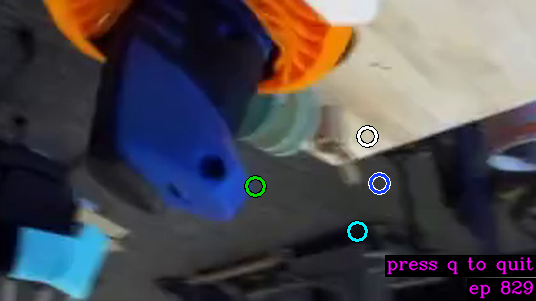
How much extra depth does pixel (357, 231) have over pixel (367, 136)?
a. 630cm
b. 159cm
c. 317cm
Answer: c
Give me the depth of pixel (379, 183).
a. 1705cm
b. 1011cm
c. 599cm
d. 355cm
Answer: d
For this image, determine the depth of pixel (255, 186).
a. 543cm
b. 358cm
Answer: b
